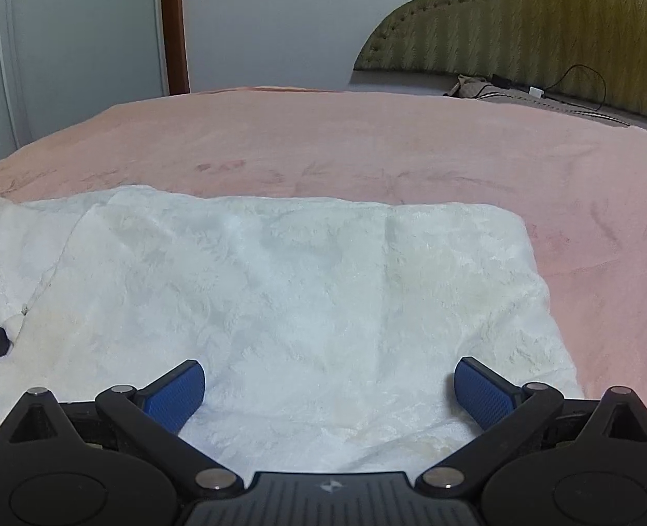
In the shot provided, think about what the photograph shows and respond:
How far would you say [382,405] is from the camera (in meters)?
0.12

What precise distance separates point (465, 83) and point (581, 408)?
1363 mm

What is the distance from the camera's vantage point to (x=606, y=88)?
111.2 cm

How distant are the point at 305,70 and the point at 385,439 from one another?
1.60 metres

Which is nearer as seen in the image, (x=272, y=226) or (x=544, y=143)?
(x=272, y=226)

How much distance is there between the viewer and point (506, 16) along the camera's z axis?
109.6cm

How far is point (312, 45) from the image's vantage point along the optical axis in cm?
140.2

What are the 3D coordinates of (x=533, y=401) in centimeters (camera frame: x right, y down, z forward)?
(5.1, 3.3, 8.0)

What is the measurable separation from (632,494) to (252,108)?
617 mm

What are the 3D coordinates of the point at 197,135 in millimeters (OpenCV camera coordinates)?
(-167, -170, 476)

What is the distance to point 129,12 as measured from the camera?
1218mm

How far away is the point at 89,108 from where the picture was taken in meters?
1.15

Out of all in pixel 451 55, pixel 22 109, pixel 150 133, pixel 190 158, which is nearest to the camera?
pixel 190 158

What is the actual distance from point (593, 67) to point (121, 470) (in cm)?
169.0

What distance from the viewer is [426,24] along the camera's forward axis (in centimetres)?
119.8

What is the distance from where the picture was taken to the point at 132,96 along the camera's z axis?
54.59 inches

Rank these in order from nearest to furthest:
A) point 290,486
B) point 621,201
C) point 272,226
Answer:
point 290,486 → point 272,226 → point 621,201

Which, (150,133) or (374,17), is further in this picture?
(374,17)

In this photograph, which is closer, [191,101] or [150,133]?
[150,133]

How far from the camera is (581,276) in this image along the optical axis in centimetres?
19.1

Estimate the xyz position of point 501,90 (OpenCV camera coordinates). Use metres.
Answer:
(0.567, -0.563, 1.070)

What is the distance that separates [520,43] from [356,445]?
1522 millimetres

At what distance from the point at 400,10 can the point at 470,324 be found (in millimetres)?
1451
